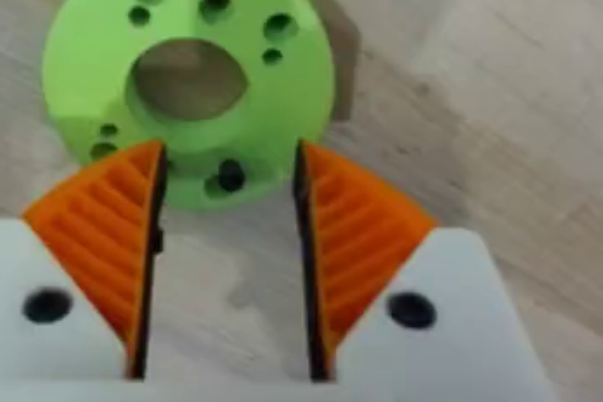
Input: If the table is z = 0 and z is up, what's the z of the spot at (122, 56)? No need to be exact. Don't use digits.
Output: three centimetres
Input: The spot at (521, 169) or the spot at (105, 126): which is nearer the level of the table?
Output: the spot at (521, 169)
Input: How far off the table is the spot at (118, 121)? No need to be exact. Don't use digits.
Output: three centimetres
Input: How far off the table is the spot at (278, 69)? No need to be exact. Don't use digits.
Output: three centimetres
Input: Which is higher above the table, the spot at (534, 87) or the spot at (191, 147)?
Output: the spot at (191, 147)
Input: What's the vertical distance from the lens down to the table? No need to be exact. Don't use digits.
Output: nineteen centimetres
